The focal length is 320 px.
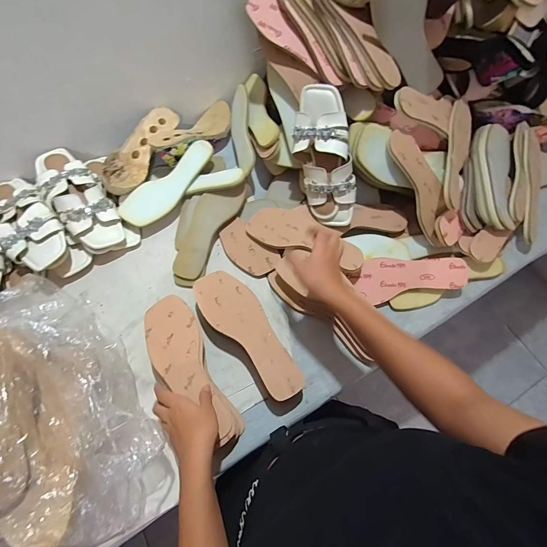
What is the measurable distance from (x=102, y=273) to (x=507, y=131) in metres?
0.911

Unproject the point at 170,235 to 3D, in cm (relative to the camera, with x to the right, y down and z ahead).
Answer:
(-21.5, -7.8, 66.4)

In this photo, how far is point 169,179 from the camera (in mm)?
675

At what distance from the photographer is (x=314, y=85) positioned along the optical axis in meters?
0.571

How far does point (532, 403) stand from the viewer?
4.025 feet

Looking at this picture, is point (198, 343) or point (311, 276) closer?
point (311, 276)

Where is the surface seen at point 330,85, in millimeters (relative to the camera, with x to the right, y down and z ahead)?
(101, -335, 562)

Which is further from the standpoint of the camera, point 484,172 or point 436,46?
point 484,172

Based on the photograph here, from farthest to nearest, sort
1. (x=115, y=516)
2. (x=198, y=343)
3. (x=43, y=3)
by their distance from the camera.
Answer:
(x=43, y=3) → (x=198, y=343) → (x=115, y=516)

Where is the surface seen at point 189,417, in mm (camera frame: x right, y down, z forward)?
(-113, 193, 426)

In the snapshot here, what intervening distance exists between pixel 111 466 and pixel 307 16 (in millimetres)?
728

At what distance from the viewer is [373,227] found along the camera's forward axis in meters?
0.660

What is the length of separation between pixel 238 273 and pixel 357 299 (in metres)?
0.273

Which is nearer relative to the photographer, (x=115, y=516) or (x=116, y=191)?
(x=115, y=516)

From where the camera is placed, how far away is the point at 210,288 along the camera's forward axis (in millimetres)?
561

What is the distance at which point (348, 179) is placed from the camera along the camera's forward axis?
1.979ft

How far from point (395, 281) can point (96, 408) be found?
52.3cm

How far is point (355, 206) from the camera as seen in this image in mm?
638

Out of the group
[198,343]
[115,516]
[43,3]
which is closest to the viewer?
[115,516]

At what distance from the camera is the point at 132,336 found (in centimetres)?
58.2

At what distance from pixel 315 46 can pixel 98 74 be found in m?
0.485

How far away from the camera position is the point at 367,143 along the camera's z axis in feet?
1.878

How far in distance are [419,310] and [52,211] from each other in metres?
0.732
